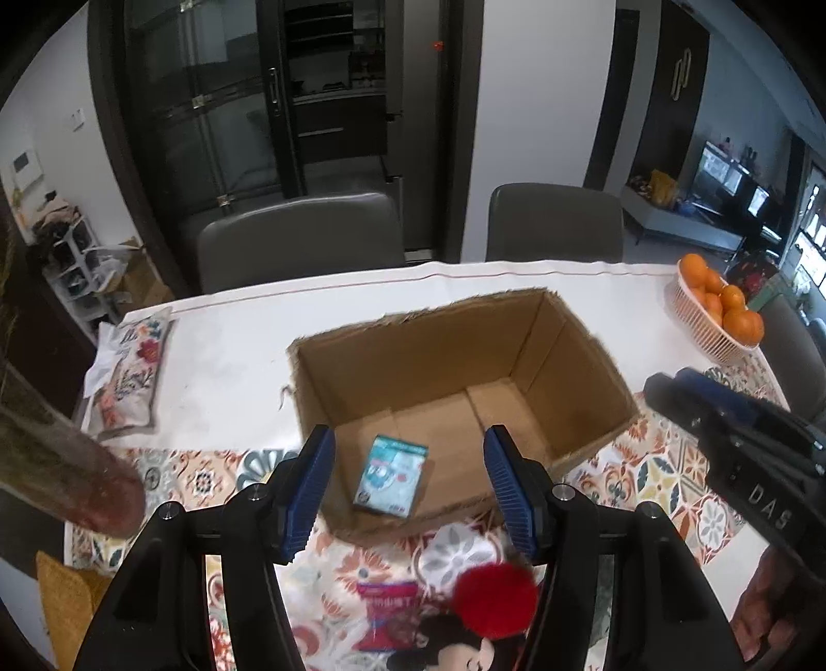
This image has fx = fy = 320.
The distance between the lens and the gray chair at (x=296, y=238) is 49 centimeters.
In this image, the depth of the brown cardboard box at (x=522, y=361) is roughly 35 centimeters.
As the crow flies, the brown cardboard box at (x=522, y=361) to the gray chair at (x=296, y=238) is 41 centimeters.
